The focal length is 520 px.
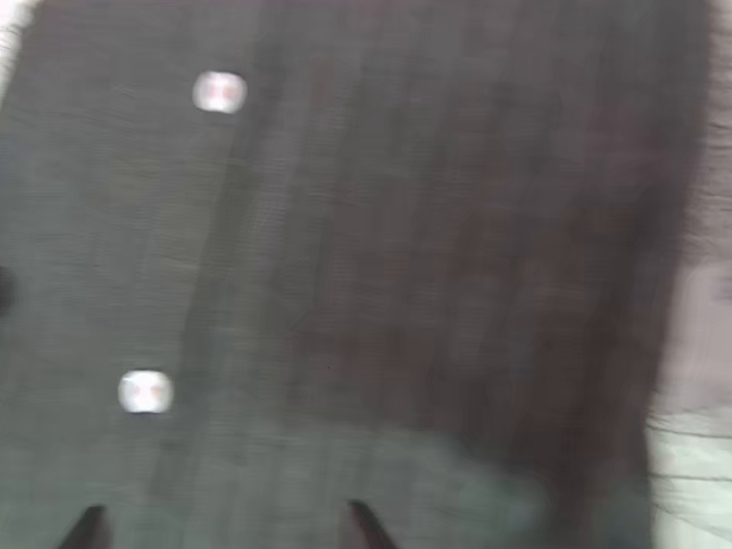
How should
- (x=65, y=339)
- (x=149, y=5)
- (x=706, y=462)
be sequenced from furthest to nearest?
(x=149, y=5) > (x=706, y=462) > (x=65, y=339)

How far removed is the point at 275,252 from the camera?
16.0 centimetres

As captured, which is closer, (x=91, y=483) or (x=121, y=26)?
(x=91, y=483)

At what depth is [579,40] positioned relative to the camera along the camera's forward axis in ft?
0.56

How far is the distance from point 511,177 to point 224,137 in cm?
9.3

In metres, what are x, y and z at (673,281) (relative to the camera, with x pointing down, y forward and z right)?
(0.001, 0.180, 0.084)

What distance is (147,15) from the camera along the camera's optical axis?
0.20 meters

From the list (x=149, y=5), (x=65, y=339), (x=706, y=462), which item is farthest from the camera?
(x=149, y=5)

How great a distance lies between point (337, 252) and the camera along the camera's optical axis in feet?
0.51

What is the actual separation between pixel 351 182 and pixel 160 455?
3.88 inches

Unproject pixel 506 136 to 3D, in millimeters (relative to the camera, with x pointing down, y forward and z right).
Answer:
(-36, 160, 37)

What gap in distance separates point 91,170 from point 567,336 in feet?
0.57

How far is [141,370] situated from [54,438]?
0.04m

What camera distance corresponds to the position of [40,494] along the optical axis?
0.16m

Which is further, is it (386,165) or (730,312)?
(730,312)

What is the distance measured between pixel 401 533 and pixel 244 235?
3.65 inches

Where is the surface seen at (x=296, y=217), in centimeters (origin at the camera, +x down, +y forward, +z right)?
(-1.8, 17.1, -2.3)

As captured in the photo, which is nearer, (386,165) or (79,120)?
(386,165)

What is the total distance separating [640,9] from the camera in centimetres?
18.0

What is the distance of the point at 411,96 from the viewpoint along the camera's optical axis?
0.16 metres

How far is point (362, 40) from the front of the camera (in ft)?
0.58

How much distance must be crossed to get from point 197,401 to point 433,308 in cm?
7.3

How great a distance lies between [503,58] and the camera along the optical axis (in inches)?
6.44
